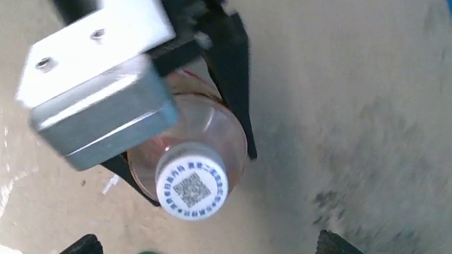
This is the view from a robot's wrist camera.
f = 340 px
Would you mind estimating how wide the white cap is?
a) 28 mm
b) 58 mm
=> a
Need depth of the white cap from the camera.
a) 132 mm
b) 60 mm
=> a
